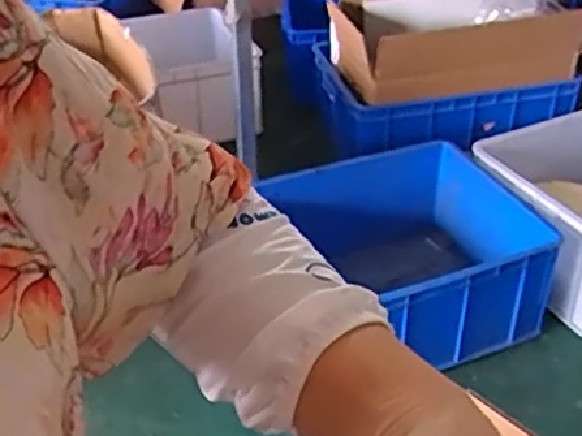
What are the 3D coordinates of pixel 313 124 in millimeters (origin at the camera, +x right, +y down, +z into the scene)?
(65, -267, 2127)

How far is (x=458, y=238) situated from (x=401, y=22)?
0.537 meters

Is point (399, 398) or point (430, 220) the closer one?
point (399, 398)

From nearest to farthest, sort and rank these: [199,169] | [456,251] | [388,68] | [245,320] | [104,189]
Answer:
[104,189] < [245,320] < [199,169] < [456,251] < [388,68]

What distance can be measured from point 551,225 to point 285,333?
3.762 feet

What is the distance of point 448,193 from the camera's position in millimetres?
1596

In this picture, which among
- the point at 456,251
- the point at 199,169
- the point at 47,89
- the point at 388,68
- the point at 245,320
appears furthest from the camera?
the point at 388,68

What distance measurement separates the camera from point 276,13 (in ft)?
7.711

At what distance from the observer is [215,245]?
346 millimetres

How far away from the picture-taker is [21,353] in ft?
0.710

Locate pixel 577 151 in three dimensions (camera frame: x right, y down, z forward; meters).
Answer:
(0.668, -0.155, 1.712)

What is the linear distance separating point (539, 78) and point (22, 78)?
1.675m

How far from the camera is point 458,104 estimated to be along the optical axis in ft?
5.716

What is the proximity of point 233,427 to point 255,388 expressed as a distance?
101.2cm

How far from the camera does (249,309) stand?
32.2cm

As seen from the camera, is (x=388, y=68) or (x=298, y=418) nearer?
(x=298, y=418)

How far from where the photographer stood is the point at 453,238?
1577 millimetres

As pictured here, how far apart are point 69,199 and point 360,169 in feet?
4.848

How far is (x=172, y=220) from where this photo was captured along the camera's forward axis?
33.4cm

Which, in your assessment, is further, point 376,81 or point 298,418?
point 376,81

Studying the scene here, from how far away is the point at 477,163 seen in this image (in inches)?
60.54

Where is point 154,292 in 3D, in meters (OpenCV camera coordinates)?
(-0.059, 0.032, 0.331)

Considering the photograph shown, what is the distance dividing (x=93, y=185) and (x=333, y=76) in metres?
1.658
